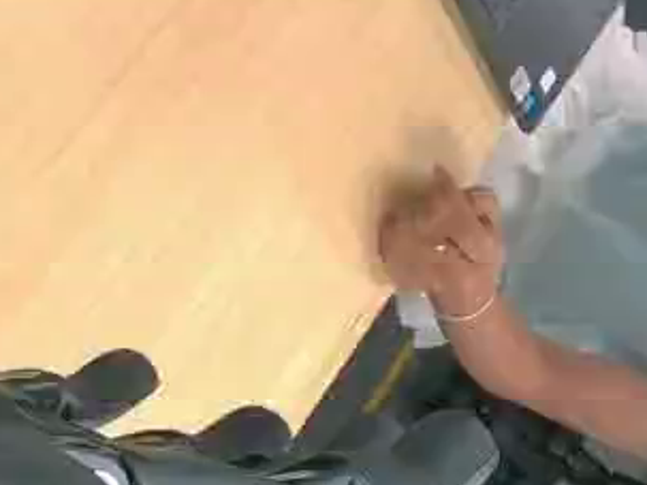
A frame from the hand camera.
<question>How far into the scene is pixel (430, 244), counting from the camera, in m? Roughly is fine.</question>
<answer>0.60 m</answer>
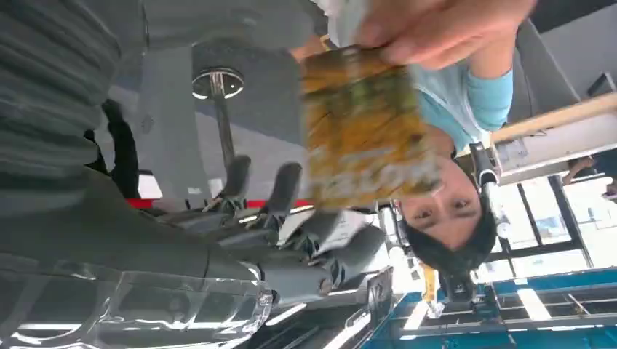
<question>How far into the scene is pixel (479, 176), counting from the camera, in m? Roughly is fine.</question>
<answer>1.83 m</answer>
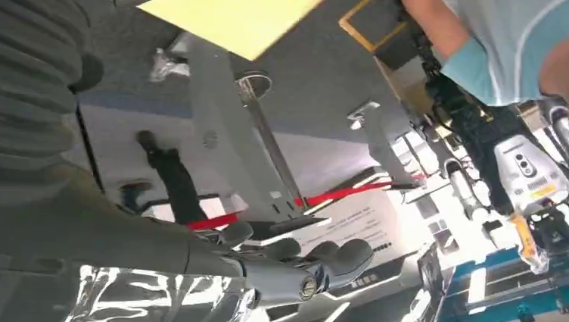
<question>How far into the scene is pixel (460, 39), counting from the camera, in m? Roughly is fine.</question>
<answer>0.74 m</answer>
